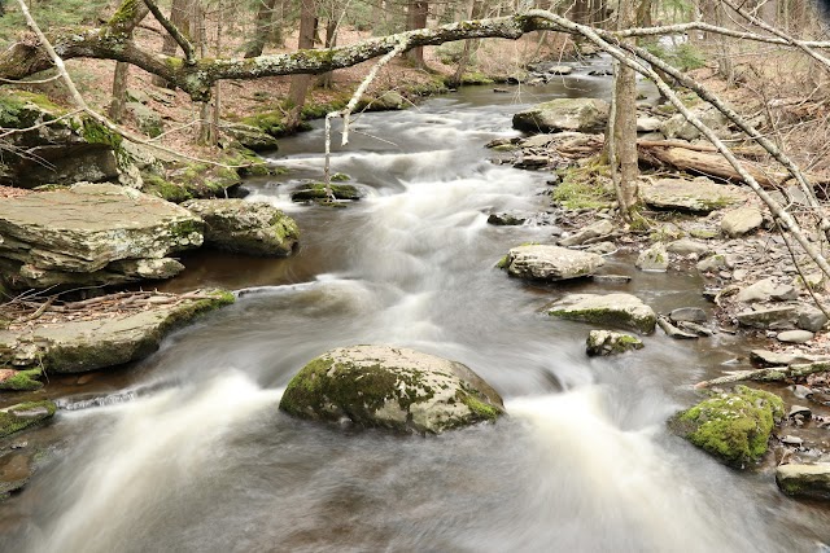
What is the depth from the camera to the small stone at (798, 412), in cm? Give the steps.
Opposite edges: (788, 412), (812, 413)
Physical size across the line of sight ≈ 21.6 cm
Apparent size = √((812 - 788)² + (413 - 412)²) = 24 px
Focal length ≈ 620 px
Depth = focal length × physical size / apparent size = 620 × 21.6 / 24 = 558.0 cm
